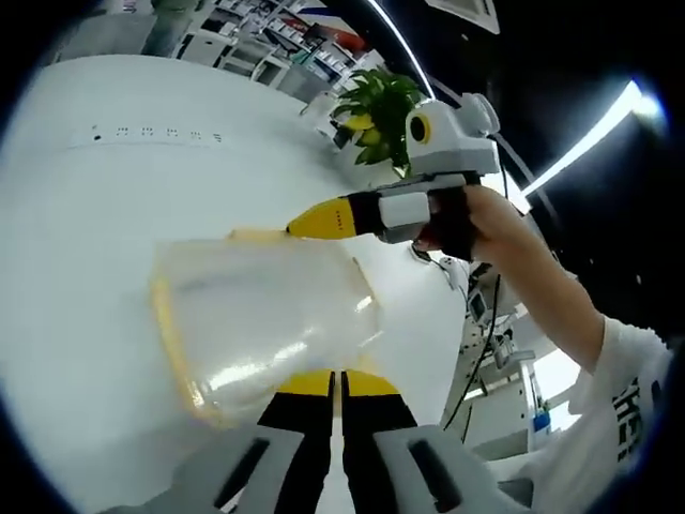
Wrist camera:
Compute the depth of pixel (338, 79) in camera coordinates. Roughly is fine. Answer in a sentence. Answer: The z-distance from the camera to pixel (338, 79) is 447 cm.
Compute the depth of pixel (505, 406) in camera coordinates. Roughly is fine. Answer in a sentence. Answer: The z-distance from the camera to pixel (505, 406) is 161 cm.
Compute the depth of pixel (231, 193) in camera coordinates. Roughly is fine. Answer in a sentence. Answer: The z-distance from the camera to pixel (231, 193) is 26 cm.
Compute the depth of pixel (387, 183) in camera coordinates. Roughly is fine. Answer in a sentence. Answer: The z-distance from the camera to pixel (387, 183) is 53 cm.
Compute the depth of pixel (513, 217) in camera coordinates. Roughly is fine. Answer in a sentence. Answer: The z-distance from the camera to pixel (513, 217) is 13 cm.
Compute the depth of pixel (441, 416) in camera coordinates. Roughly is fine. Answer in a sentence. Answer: The z-distance from the camera to pixel (441, 416) is 30 cm.
